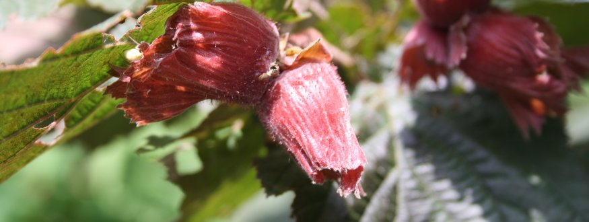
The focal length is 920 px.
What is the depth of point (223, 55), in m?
0.24
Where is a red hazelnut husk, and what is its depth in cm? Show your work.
Pixel: (314, 120)
Endpoints: (291, 64), (345, 196)
Size in pixels = √((345 - 291)² + (196 - 64)²) = 143 px
Actual size ≈ 3.8 cm
Depth = focal length × actual size / size in pixels = 920 × 3.8 / 143 = 24.4 cm
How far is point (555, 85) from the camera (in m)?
0.29
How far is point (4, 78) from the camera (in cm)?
21.8
